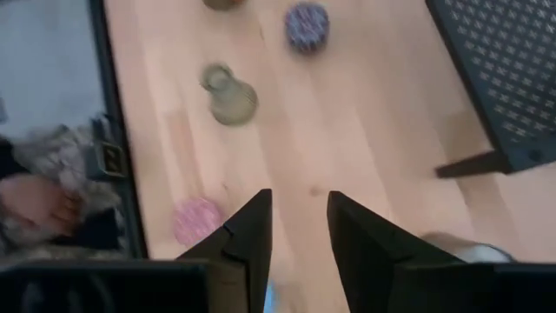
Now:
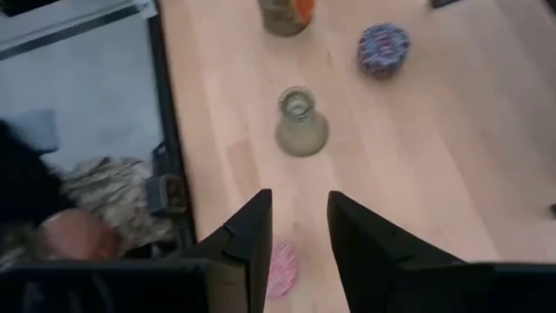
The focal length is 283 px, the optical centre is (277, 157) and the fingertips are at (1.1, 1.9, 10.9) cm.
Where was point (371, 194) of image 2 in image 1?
[291, 159]
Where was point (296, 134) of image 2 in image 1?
[224, 105]
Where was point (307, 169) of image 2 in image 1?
[237, 137]
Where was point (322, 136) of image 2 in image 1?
[251, 108]
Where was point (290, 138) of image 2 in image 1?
[219, 109]
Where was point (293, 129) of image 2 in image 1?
[220, 100]
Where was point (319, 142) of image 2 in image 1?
[247, 112]
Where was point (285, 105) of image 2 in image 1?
[207, 78]
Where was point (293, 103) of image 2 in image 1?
[214, 76]
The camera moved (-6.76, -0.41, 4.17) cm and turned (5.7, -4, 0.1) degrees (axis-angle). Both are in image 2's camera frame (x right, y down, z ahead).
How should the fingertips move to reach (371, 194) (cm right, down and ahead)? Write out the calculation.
Same point in image 1: (291, 159)
Lens distortion: small
Corrected for the turn = (291, 159) rotated by (-5.7, 4, -0.1) degrees = (311, 187)
Shift in x = 311 - 371 = -60 px
Pixels from centre = 311 - 277 = 34 px
Depth = (focal length * move right - pixels from centre * move ahead) / shift = (283 * (-6.76) - 34 * 4.17) / (-60) = (-1913.08 - 141.78) / (-60) = -2054.86 / (-60) = 34.2 cm
Right of the camera = (x - centre x) * depth / focal length = (371 - 277) * 34.2 / 283 = 11.4 cm
Down from the camera = (y - centre y) * depth / focal length = (194 - 157) * 34.2 / 283 = 4.5 cm
From the fingertips = (right, down, depth) - fingertips = (11.4, 4.5, 34.2) - (1.1, 1.9, 10.9) = (10.3, 2.6, 23.3) cm
Between the fingers? no
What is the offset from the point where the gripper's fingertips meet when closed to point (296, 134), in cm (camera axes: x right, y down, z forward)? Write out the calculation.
Same point in image 1: (224, 105)
Lens distortion: small
Corrected for the turn = (224, 105) rotated by (-5.7, 4, -0.1) degrees = (245, 134)
Shift in x = 245 - 296 = -51 px
Pixels from centre = 245 - 277 = -32 px
Depth = (focal length * move right - pixels from centre * move ahead) / shift = (283 * (-6.76) - (-32) * 4.17) / (-51) = (-1913.08 - (-133.44)) / (-51) = -1779.64 / (-51) = 34.9 cm
Right of the camera = (x - centre x) * depth / focal length = (296 - 277) * 34.9 / 283 = 2.3 cm
Down from the camera = (y - centre y) * depth / focal length = (134 - 157) * 34.9 / 283 = -2.8 cm
From the fingertips = (right, down, depth) - fingertips = (2.3, -2.8, 34.9) - (1.1, 1.9, 10.9) = (1.2, -4.7, 24.0) cm
Between the fingers? no
